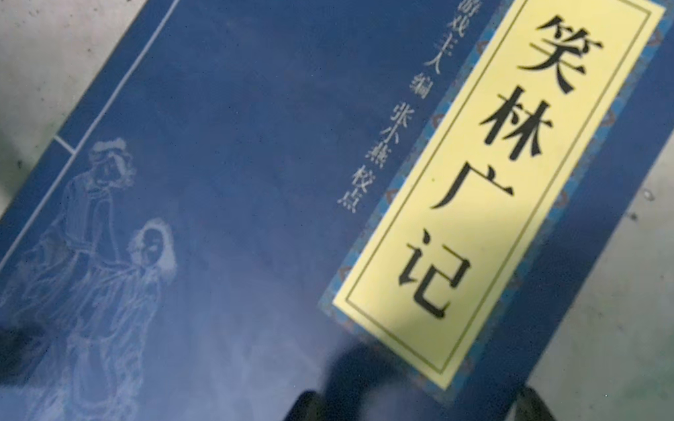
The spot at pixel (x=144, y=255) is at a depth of 13 cm.
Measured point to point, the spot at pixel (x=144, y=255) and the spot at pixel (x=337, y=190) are 6 cm apart.
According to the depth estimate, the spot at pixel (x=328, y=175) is 12 cm from the camera.
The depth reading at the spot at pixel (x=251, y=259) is 12 cm.
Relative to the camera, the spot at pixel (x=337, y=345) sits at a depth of 12 cm.
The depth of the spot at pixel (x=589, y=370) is 10 cm.
